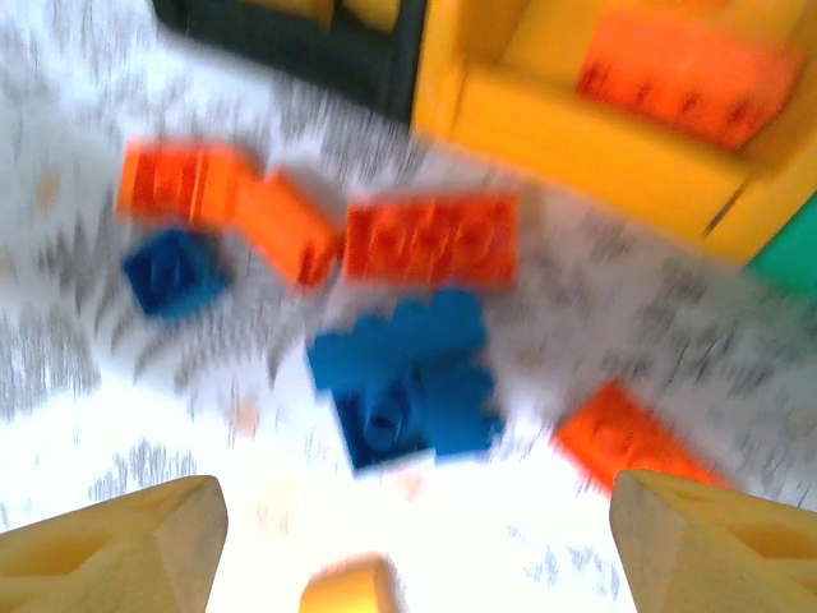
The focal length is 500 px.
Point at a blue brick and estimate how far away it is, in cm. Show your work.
Pixel: (174, 275)
Edge pixels: (135, 294), (215, 254)
Size in pixels = √((215 − 135)² + (294 − 254)²) = 89 px
Actual size ≈ 3.5 cm
Depth = focal length × actual size ÷ size in pixels = 500 × 3.5 ÷ 89 = 19.7 cm
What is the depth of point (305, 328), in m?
0.21
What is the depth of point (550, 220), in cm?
19.8
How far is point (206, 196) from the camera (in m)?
0.20
